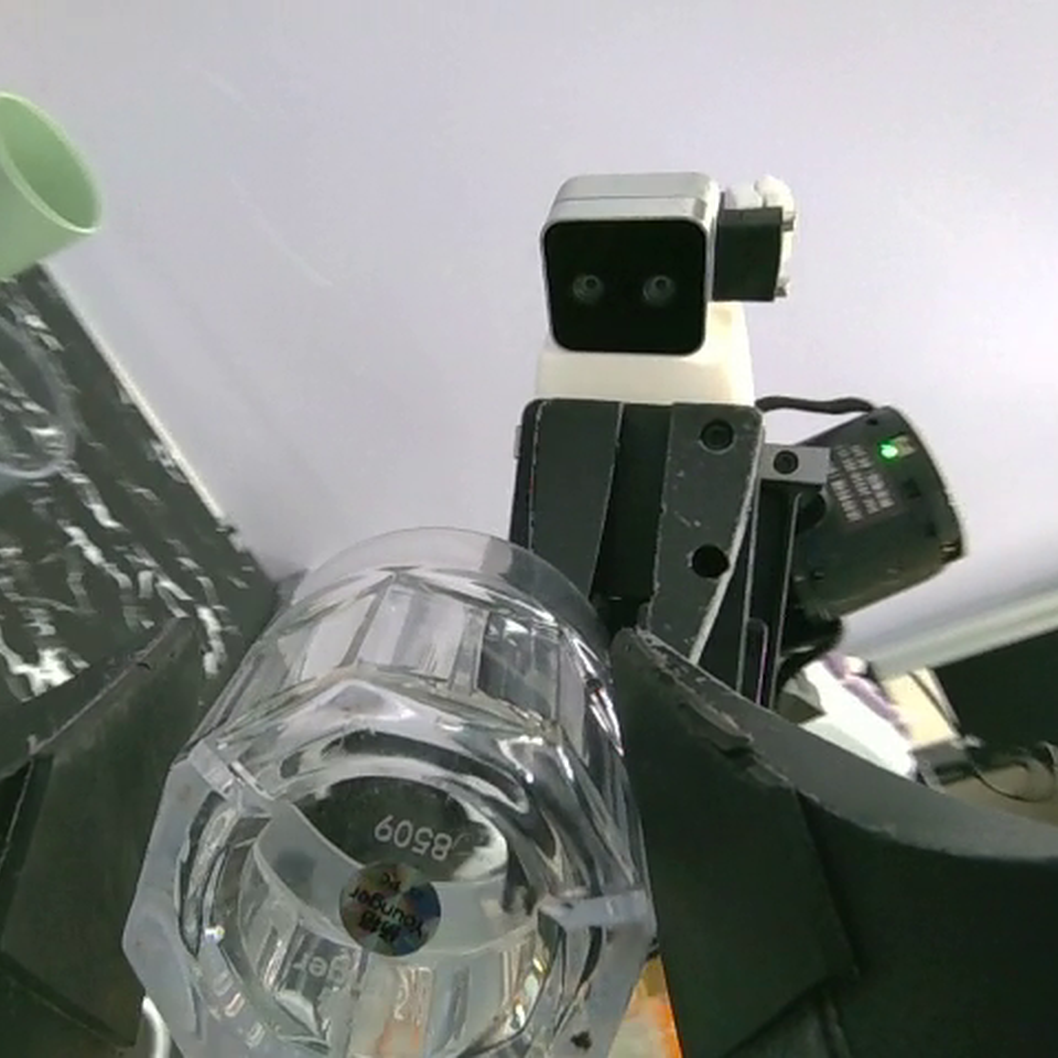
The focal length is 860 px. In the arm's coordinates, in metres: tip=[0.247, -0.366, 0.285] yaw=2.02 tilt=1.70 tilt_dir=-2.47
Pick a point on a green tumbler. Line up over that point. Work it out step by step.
Green tumbler: at (1, 192)
Where the gripper would land: (411, 648)
Offset right in the picture ≈ -0.104 m
Offset up in the picture ≈ 0.330 m
Picture right, in the arm's axes = (cos(yaw), sin(yaw)) = (cos(2.02), sin(2.02)) = (-0.434, 0.901)
Picture up, in the arm's axes = (-sin(yaw), cos(yaw)) = (-0.901, -0.434)
Move = offset right × picture right + offset up × picture up = -0.104 × (-0.434, 0.901) + 0.330 × (-0.901, -0.434) = (-0.252, -0.237) m
Target = tip + move = (0.247, -0.366) + (-0.252, -0.237) = (-0.005, -0.603) m
Distance to move = √((-0.252)² + (-0.237)²) = 0.346 m
Lined up before moving (within 0.02 m)? 0.346 ≥ 0.02, so no
